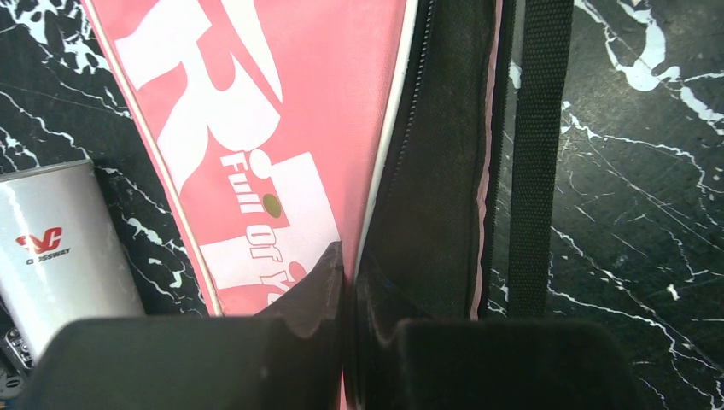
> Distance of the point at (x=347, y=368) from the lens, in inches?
approx. 3.9 in
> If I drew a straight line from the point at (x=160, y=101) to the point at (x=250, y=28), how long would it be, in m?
approx. 0.063 m
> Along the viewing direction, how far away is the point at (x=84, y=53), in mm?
approx. 222 mm
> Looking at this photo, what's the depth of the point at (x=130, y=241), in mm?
approx. 262 mm
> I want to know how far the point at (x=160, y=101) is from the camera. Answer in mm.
approx. 178 mm
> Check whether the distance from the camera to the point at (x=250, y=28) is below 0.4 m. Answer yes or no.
yes
